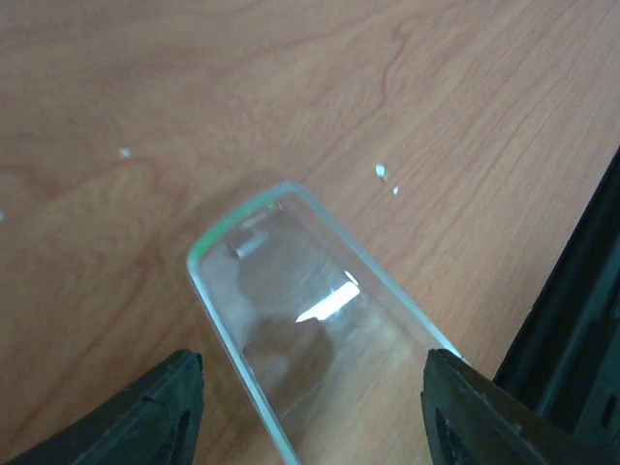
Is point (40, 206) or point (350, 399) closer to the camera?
point (40, 206)

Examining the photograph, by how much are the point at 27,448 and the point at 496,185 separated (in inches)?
6.86

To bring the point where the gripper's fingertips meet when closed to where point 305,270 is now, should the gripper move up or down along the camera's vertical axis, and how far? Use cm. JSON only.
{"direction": "up", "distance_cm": 2.4}

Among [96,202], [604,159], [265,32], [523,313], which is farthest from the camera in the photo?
[604,159]

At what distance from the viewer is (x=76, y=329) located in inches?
3.41

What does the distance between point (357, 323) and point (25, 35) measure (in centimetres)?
11.6

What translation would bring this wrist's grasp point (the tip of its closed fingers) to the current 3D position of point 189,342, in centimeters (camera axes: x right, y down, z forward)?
(-3.2, -0.7, 0.3)

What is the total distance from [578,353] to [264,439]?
0.148m

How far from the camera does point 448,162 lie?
148 millimetres

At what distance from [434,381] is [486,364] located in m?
0.077

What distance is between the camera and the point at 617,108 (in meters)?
0.215

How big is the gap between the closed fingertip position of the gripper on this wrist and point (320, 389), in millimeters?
22

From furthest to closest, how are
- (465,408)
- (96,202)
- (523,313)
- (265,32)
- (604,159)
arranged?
(604,159), (523,313), (265,32), (96,202), (465,408)

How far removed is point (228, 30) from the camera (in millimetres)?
111

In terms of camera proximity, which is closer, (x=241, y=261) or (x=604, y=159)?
(x=241, y=261)

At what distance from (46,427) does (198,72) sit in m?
0.095

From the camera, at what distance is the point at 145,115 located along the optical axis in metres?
0.098

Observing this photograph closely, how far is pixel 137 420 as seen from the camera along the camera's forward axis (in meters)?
0.062

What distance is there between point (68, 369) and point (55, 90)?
0.215 ft

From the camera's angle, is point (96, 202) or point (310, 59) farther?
point (310, 59)

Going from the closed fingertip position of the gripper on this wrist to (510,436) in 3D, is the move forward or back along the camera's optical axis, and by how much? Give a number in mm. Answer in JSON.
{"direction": "back", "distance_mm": 40}

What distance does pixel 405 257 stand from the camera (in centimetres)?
13.3

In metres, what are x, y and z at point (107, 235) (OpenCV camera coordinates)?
(-0.049, 0.001, 0.092)

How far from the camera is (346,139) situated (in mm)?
126

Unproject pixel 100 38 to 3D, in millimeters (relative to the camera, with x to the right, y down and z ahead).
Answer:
(-52, -49, 95)

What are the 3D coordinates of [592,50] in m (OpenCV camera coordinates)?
(0.159, -0.101, 0.208)

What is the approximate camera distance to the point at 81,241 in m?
0.089
